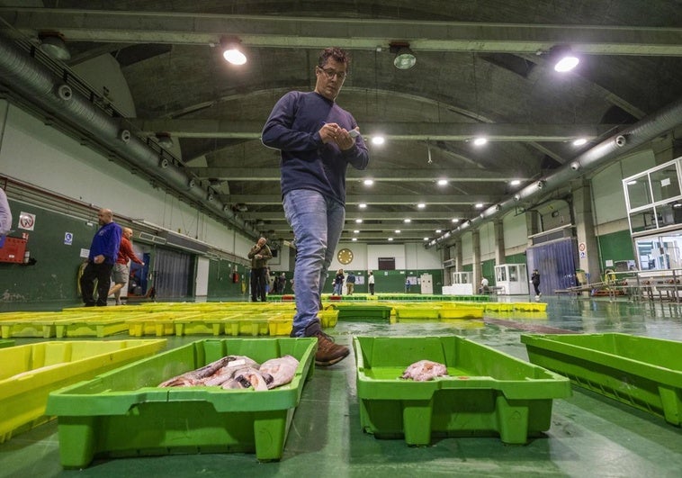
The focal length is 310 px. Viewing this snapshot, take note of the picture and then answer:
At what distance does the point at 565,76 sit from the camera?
8305 mm

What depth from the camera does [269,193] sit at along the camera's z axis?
18.9 metres

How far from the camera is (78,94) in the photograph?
6.36 meters

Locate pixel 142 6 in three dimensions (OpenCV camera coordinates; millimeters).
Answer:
(-4134, -4837, 6434)

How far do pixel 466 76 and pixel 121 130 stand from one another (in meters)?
9.43

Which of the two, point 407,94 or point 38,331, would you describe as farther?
point 407,94

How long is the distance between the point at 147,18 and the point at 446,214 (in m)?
16.8

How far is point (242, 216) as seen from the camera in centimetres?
1836

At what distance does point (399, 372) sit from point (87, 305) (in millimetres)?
5410

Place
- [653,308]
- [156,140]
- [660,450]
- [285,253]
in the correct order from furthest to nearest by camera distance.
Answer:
1. [285,253]
2. [156,140]
3. [653,308]
4. [660,450]

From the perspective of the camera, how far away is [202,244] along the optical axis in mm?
14422

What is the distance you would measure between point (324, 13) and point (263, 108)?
4.17 meters

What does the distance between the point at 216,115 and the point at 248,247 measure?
13.7m

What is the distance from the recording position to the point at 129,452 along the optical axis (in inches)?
28.4

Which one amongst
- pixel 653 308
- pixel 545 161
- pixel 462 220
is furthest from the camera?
pixel 462 220

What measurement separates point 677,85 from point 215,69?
1155cm

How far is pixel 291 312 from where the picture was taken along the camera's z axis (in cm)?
324

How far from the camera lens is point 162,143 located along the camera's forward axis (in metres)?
8.77

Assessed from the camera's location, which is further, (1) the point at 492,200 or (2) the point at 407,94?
(1) the point at 492,200

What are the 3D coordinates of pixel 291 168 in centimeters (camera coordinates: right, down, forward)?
(-28, -40, 176)

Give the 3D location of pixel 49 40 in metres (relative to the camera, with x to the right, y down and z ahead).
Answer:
(-4.87, -3.33, 5.16)

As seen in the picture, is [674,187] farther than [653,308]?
Yes

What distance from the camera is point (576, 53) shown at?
5.70 meters
